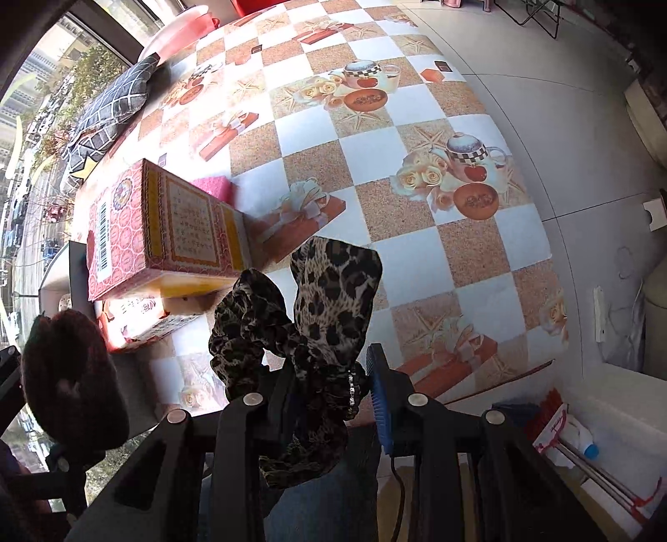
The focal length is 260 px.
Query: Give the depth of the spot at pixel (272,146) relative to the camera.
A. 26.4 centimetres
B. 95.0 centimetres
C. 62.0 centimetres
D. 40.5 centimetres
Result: A.
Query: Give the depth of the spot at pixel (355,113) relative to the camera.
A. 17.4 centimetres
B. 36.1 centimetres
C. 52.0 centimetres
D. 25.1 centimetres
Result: D.
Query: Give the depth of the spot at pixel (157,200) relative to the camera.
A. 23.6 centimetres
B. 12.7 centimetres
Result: B.
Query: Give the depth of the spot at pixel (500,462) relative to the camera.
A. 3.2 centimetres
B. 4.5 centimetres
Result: B.
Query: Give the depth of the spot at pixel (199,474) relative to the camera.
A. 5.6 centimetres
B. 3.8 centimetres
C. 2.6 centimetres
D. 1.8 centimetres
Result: A.
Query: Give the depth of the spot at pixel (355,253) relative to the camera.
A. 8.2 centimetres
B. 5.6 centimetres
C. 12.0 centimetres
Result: A.
